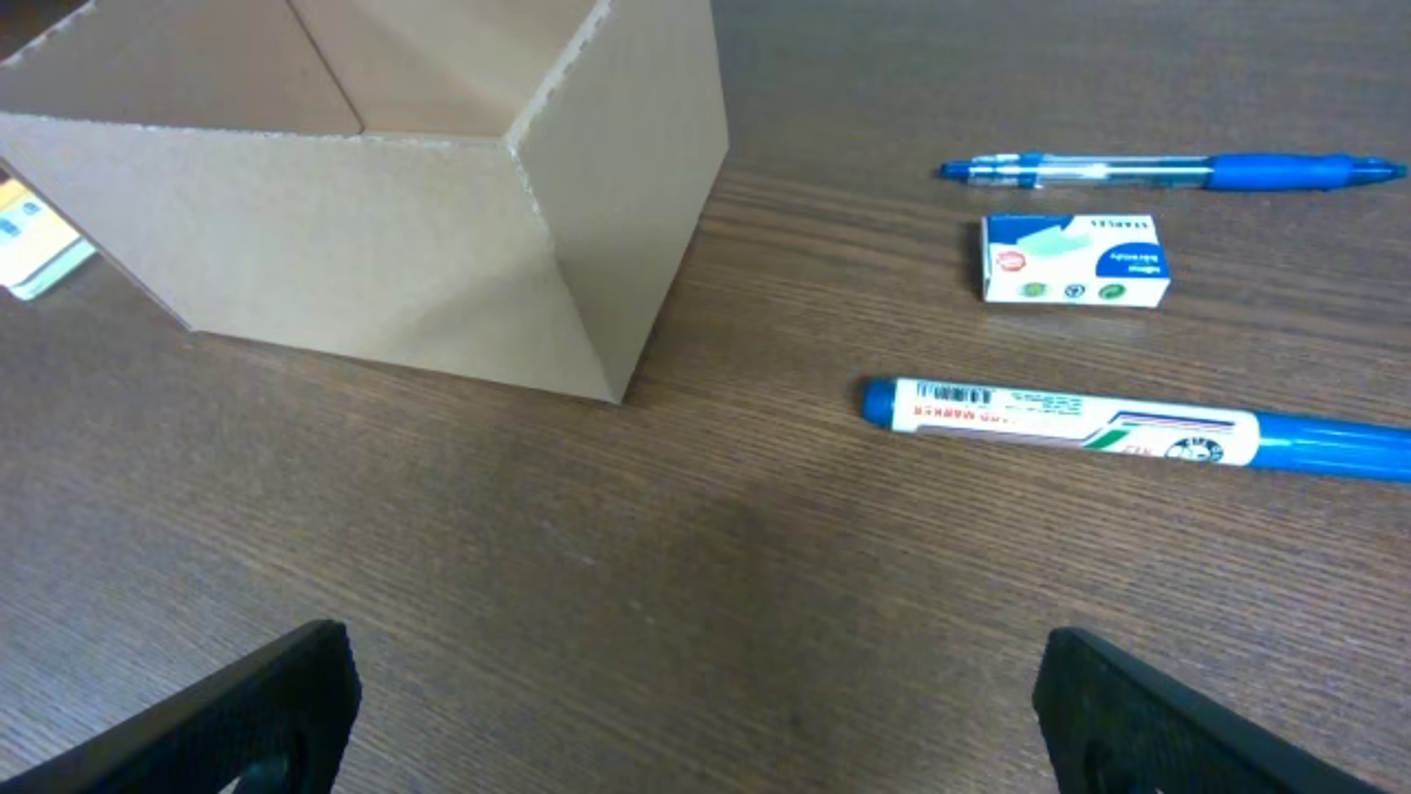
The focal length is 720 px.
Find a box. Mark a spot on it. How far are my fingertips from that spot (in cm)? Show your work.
Where the fingertips would meet: at (697, 657), depth: about 9.5 cm
Box: at (389, 179), depth: about 16.9 cm
Forward = object depth - fingertip depth = 16.9 - 9.5 = 7.4 cm
Right of the fingertips: about -7.3 cm
Down from the fingertips: about -8.6 cm
Distance = sqrt(forward^2 + right^2 + down^2) = sqrt(7.4^2 + (-7.3)^2 + (-8.6)^2) = 13.5 cm
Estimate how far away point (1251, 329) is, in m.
0.218
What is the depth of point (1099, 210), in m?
0.253
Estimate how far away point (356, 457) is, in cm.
24.5
